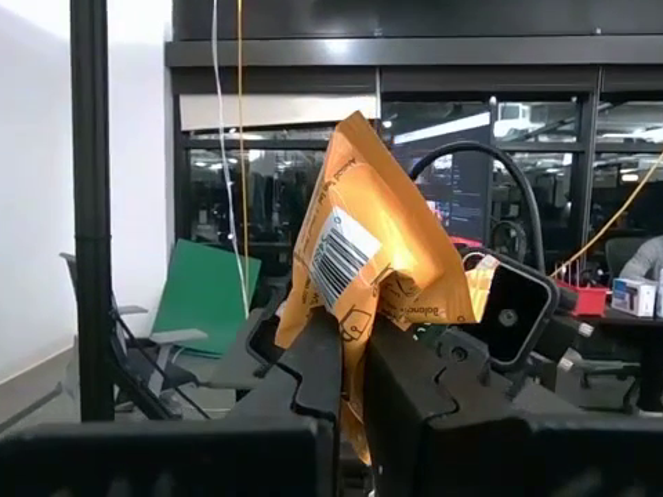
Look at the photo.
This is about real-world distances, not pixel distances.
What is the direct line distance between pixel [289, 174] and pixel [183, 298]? 1.33 metres
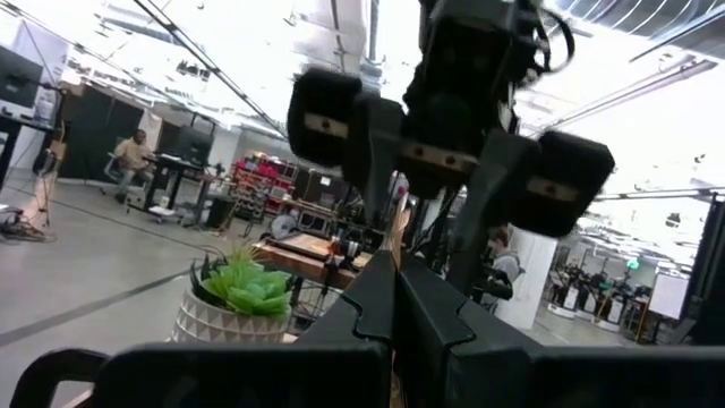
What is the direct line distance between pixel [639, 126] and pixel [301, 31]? 3.74 metres
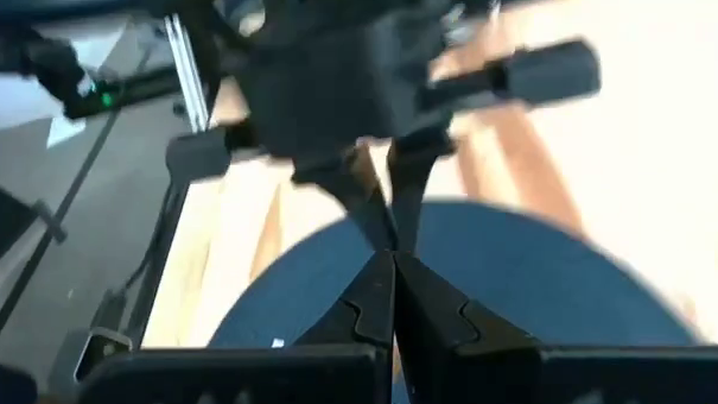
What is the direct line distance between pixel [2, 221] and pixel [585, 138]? 2.26 metres
